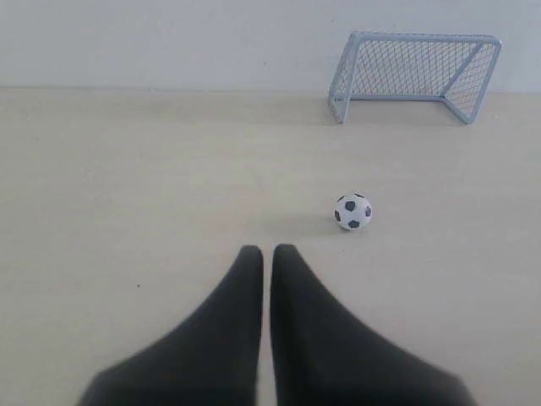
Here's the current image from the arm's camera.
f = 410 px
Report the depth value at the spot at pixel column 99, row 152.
0.506 m
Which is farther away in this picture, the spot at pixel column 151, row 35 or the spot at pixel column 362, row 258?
the spot at pixel column 151, row 35
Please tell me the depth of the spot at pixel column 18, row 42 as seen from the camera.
0.612 m
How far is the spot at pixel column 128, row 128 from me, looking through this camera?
0.560 m
